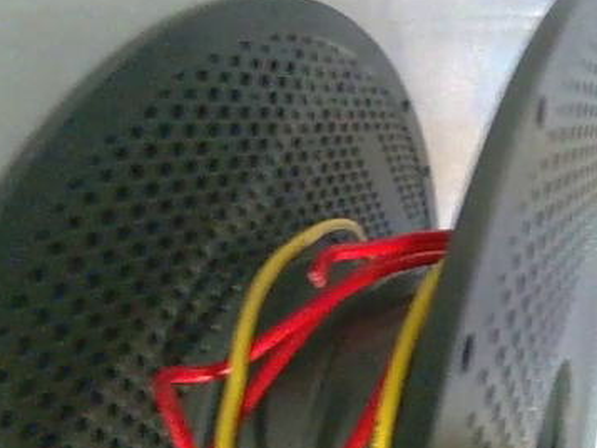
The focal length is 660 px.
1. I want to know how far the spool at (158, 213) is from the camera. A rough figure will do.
I'd estimate 0.12 m.
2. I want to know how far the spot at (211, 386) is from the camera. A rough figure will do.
I'd estimate 0.13 m.
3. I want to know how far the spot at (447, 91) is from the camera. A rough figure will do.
I'd estimate 0.24 m.
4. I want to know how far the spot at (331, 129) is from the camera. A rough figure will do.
I'd estimate 0.17 m.
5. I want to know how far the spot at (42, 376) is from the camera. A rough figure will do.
I'd estimate 0.10 m.
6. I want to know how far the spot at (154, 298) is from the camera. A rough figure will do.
I'd estimate 0.12 m.
